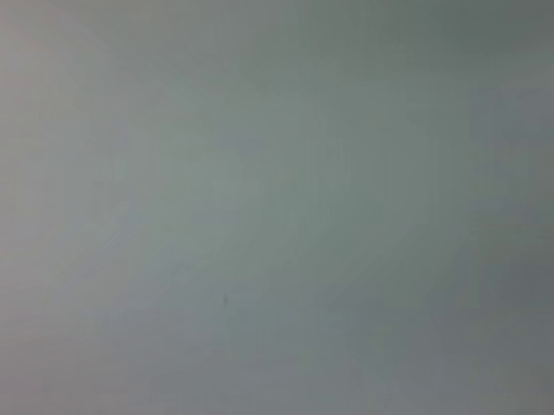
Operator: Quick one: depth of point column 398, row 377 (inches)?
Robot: 8.3
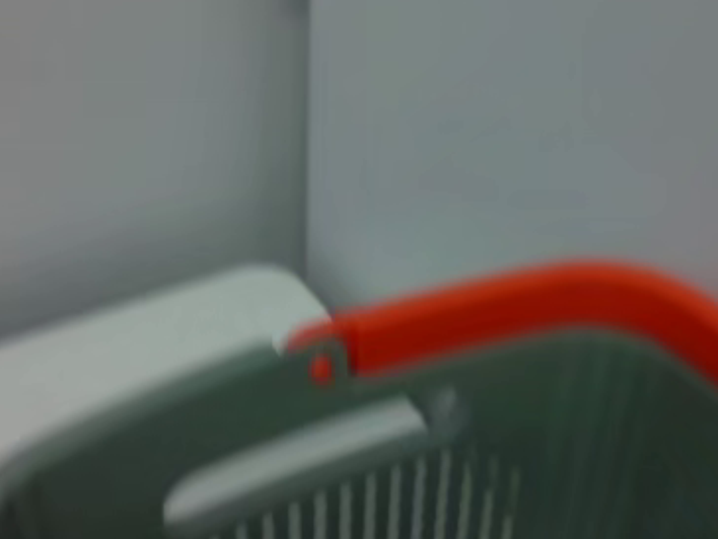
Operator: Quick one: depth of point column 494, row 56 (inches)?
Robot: 20.6
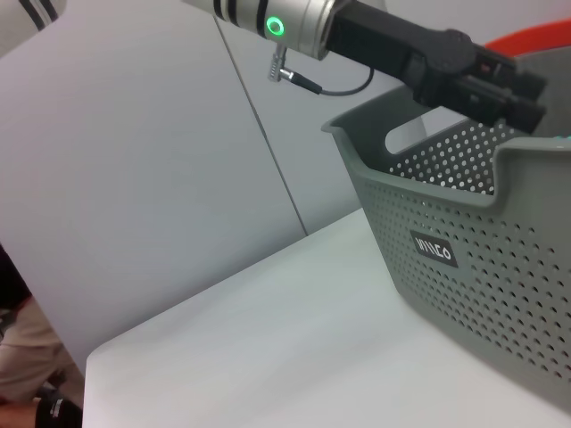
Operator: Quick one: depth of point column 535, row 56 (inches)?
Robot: 21.8
